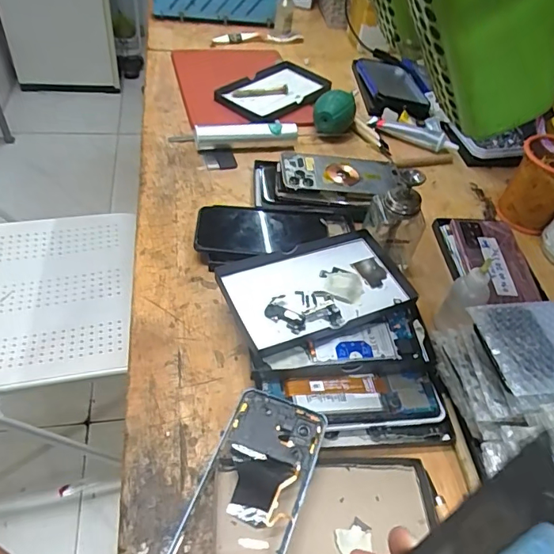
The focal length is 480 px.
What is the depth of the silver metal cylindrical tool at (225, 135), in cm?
68.9
